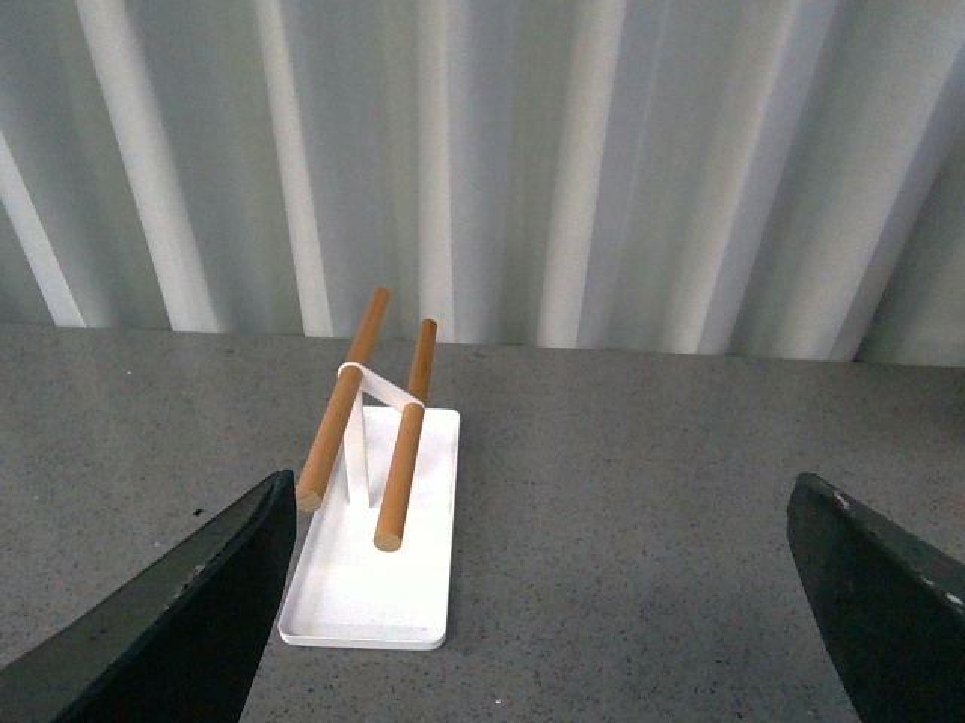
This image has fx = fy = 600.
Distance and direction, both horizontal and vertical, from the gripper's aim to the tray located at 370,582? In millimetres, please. Roughly 87 mm to the left and 272 mm down.
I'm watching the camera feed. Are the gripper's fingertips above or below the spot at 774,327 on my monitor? The gripper's fingertips appear below the spot at 774,327 in the photo.
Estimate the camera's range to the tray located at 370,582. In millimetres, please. Its depth is about 423 mm.
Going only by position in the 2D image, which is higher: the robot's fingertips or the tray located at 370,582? In the 2D image, the robot's fingertips appear higher than the tray located at 370,582.
